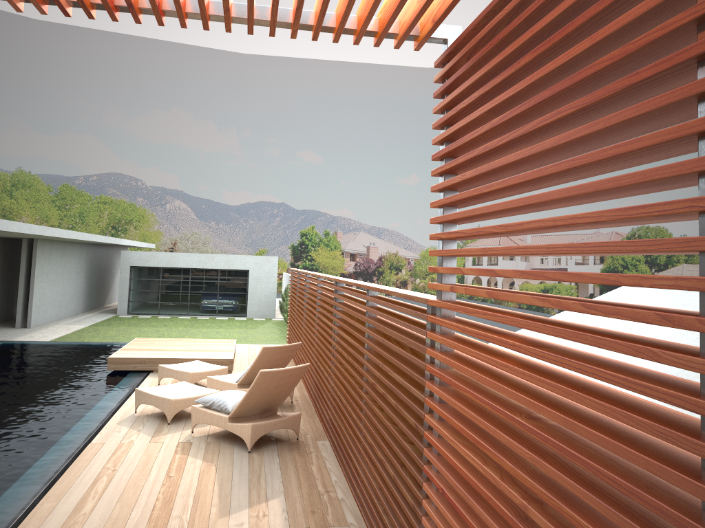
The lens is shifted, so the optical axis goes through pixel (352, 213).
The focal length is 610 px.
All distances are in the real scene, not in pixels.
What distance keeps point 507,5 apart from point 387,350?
2.63 m

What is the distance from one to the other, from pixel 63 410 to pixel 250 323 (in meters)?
17.4

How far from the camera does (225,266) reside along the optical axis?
27.2 meters

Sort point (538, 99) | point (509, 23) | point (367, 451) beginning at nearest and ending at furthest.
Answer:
point (538, 99) < point (509, 23) < point (367, 451)

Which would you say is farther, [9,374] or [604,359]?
[9,374]

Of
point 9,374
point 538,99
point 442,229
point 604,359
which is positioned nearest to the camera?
point 604,359

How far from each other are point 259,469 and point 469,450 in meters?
3.54

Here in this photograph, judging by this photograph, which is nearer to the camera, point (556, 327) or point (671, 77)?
point (671, 77)

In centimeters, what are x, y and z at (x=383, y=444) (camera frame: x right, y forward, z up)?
(20, 407, -155)

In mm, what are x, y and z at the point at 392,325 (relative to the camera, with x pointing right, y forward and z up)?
(285, 4308, -798)

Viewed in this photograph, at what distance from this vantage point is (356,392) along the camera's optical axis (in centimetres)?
525

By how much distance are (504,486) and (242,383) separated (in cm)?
623

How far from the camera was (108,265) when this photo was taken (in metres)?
30.8

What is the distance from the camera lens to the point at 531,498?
2.06 meters

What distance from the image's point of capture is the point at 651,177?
146 cm

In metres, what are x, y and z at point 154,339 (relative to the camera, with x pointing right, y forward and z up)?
(-3.97, 12.21, -2.54)

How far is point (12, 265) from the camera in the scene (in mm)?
22109

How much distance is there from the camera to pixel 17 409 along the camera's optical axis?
7.38 m

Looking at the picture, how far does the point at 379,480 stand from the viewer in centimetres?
412

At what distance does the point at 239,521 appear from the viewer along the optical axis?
4.44 meters

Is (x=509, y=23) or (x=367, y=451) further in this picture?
(x=367, y=451)

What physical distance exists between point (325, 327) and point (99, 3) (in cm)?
503

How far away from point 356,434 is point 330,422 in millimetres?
1421
